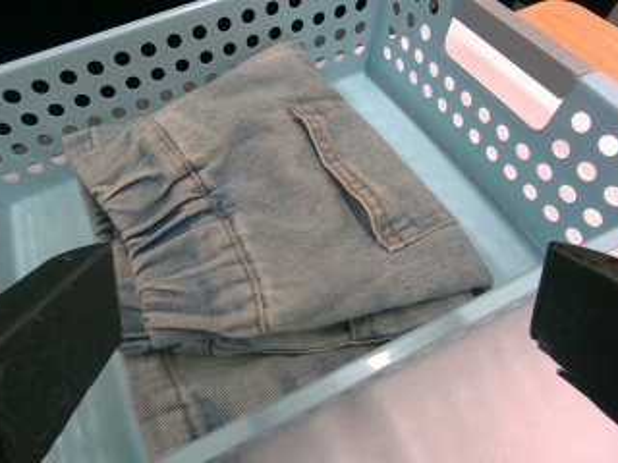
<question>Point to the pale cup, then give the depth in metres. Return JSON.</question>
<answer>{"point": null, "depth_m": null}</answer>
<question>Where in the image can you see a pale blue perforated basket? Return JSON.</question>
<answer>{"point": [611, 163]}</answer>
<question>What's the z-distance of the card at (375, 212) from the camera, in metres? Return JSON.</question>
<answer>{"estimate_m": null}</answer>
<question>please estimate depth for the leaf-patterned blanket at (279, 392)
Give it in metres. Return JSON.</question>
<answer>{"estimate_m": null}</answer>
